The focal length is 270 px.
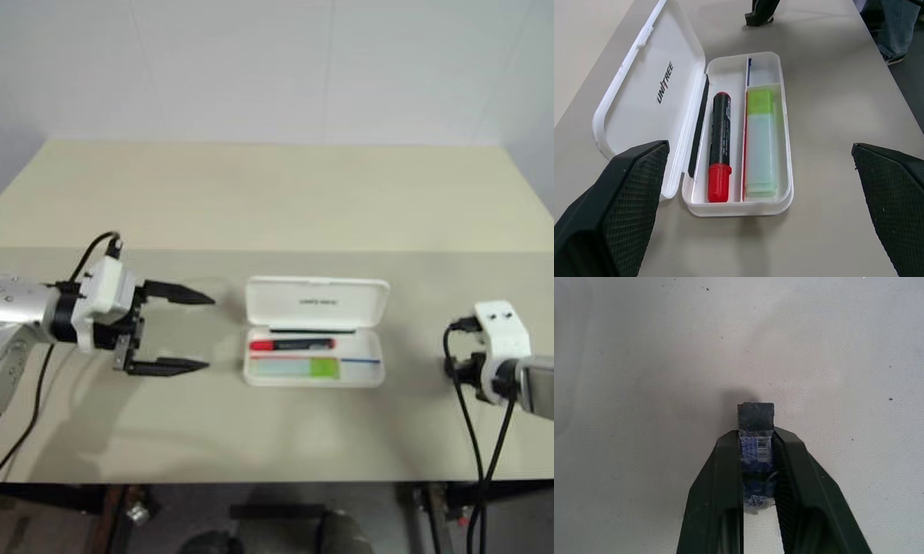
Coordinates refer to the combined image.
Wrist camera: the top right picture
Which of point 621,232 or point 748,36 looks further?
point 748,36

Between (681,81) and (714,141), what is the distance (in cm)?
6.9

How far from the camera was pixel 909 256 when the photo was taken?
0.07 m

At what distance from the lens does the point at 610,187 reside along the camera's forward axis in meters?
0.07

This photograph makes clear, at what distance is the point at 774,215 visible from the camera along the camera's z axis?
0.20 meters

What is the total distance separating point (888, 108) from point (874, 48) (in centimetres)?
9.9

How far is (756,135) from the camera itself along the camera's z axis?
0.784 ft

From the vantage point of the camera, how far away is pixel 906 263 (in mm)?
70

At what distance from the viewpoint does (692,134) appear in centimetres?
25.1

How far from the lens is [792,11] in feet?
1.30

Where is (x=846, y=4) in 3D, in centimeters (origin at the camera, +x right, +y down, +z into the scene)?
(15.7, -19.5, 38.5)

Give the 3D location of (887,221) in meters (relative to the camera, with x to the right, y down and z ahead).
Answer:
(0.044, 0.024, 0.079)

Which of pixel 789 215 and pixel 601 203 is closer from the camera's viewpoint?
pixel 601 203

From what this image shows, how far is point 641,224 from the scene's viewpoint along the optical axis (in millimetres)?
77

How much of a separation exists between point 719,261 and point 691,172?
0.07 m

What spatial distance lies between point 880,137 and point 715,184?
0.15 metres

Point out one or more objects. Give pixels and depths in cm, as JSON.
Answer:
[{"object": "red marker", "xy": [720, 143], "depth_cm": 23.5}]

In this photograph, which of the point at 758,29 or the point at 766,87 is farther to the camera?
the point at 758,29
